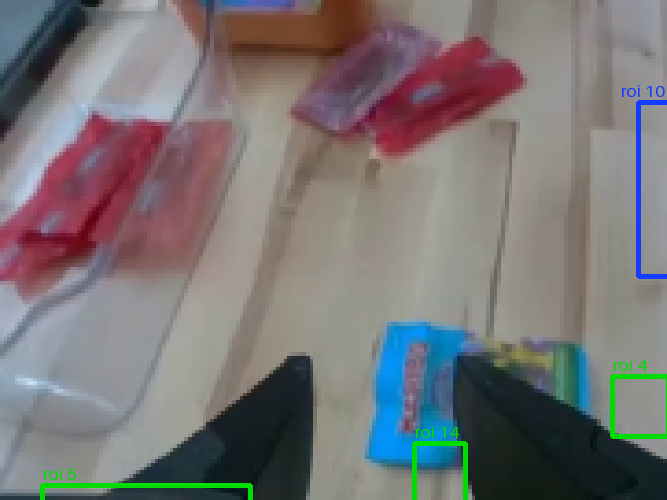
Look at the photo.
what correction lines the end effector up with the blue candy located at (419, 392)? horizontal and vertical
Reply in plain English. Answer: Move 1.1 inches to the right and 3.2 inches down.
